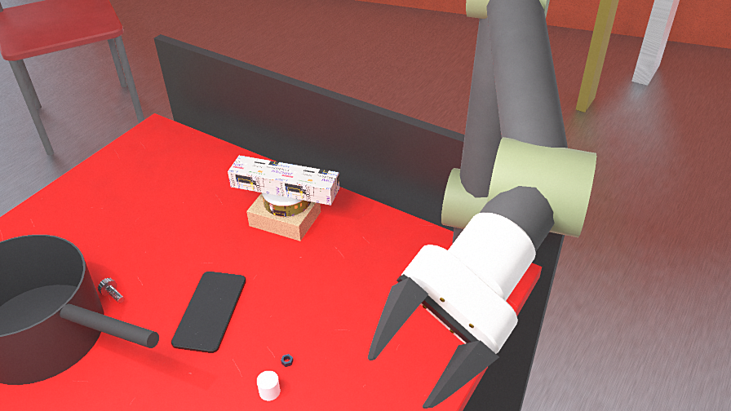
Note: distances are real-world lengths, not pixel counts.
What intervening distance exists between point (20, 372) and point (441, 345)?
0.611 m

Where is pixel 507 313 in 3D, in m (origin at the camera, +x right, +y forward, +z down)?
(0.124, 0.596, 0.095)

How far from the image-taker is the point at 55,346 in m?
0.970

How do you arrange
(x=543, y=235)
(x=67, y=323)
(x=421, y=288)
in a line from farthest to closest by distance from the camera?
(x=67, y=323) > (x=543, y=235) > (x=421, y=288)

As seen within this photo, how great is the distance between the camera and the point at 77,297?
38.37 inches

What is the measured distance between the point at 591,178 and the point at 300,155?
0.861 meters

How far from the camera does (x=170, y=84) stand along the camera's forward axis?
1516 millimetres

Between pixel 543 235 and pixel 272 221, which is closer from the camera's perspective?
pixel 543 235

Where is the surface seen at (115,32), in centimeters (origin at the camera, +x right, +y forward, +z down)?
(-95.1, 258.8, -65.9)

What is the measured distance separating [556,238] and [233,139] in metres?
0.735

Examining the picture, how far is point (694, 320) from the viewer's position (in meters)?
2.091

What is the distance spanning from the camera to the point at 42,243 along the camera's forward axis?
1.069 m

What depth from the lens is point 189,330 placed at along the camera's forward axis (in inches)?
41.31

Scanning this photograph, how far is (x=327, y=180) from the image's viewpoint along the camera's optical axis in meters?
1.156

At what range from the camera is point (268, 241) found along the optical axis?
120.4cm

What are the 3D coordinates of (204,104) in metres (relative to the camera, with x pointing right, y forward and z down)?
(-0.353, 1.492, -0.221)

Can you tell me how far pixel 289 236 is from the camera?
3.962 feet

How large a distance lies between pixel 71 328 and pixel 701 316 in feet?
6.062

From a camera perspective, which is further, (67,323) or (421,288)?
(67,323)

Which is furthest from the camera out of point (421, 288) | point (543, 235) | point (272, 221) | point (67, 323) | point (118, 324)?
point (272, 221)

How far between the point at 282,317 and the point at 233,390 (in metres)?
0.144

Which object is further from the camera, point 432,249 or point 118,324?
point 118,324

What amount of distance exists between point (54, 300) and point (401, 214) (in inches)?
23.89
